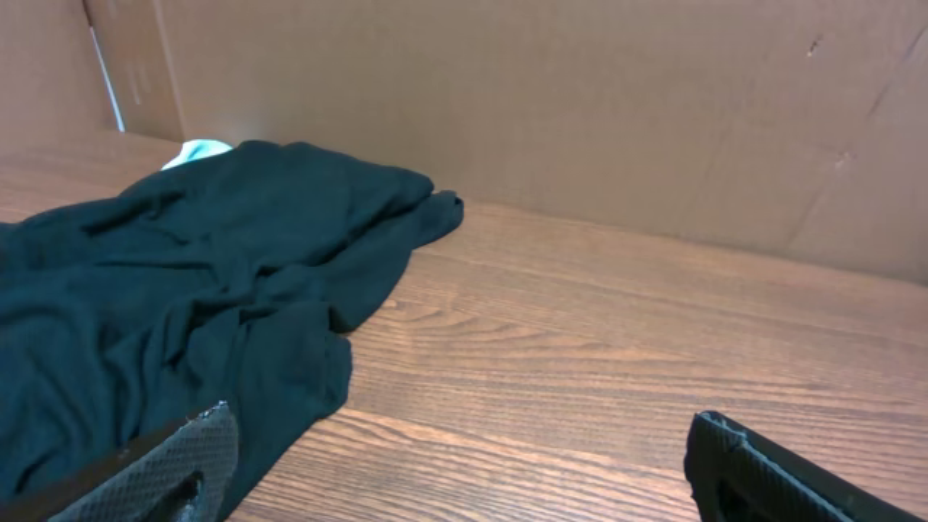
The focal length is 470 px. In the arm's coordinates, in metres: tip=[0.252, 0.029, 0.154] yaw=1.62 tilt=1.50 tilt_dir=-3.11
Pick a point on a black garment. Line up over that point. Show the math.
Black garment: at (189, 284)
Going straight down, the gripper lands: below the image
Error right in the image ≈ -0.163 m
Error up in the image ≈ 0.193 m
Image right, in the arm's axes = (cos(yaw), sin(yaw)) = (cos(1.62), sin(1.62)) = (-0.049, 0.999)
Image up, in the arm's axes = (-sin(yaw), cos(yaw)) = (-0.999, -0.049)
Move = error right × image right + error up × image up = -0.163 × (-0.049, 0.999) + 0.193 × (-0.999, -0.049) = (-0.185, -0.172) m
Target = tip + move = (0.252, 0.029) + (-0.185, -0.172) = (0.067, -0.143) m
Distance to move = √((-0.185)² + (-0.172)²) = 0.253 m
Lined up before the move (within 0.02 m)? 0.253 ≥ 0.02, so no
